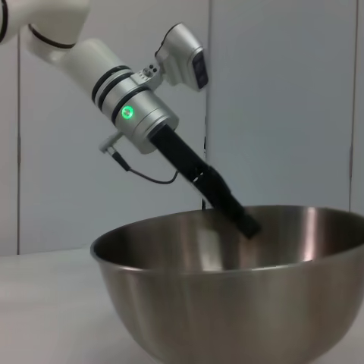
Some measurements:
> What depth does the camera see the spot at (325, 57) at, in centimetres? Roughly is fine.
74 cm
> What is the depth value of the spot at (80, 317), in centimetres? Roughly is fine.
51 cm
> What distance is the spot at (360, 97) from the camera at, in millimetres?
684 mm
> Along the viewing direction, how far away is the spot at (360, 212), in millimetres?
692 mm
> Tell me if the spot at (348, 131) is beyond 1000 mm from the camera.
no
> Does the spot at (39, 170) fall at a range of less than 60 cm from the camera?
no
